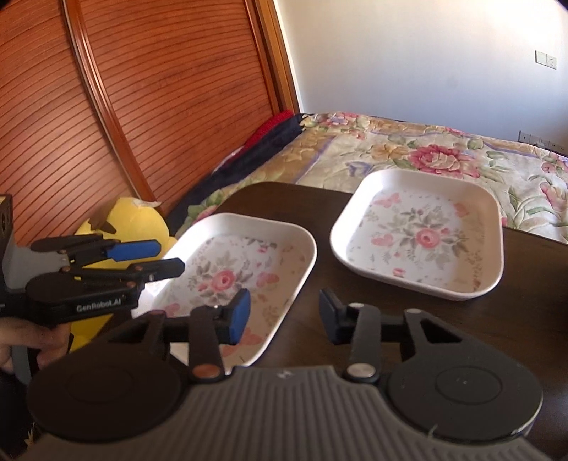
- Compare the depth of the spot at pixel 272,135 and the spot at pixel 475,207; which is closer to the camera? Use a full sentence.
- In the depth comparison of the spot at pixel 272,135 and the spot at pixel 475,207, the closer one is the spot at pixel 475,207.
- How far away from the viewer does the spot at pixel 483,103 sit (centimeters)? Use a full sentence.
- The camera sees the spot at pixel 483,103 at a depth of 116.7 centimetres.
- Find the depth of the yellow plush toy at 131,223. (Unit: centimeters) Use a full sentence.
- The range from the camera to the yellow plush toy at 131,223 is 50.3 centimetres.
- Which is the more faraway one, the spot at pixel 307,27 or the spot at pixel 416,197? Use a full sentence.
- As for the spot at pixel 307,27 and the spot at pixel 416,197, the farther away is the spot at pixel 307,27.
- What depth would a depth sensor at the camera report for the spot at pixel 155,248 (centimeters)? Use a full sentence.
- The distance between the lens and the spot at pixel 155,248 is 24.1 centimetres.
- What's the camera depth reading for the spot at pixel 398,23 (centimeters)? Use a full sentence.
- Relative to the camera, the spot at pixel 398,23 sits at a depth of 113.9 centimetres.
